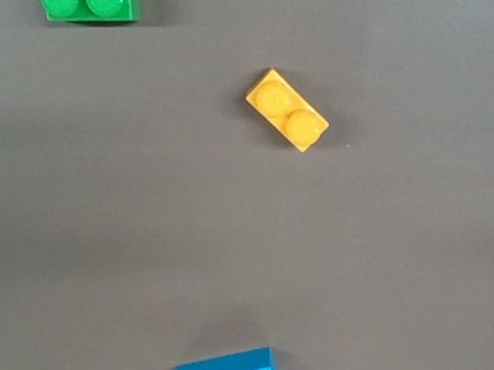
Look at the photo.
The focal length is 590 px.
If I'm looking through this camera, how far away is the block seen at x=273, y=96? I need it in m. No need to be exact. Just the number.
0.45
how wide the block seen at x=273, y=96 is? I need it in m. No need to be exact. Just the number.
0.03
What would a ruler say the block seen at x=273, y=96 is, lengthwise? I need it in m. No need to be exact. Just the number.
0.06
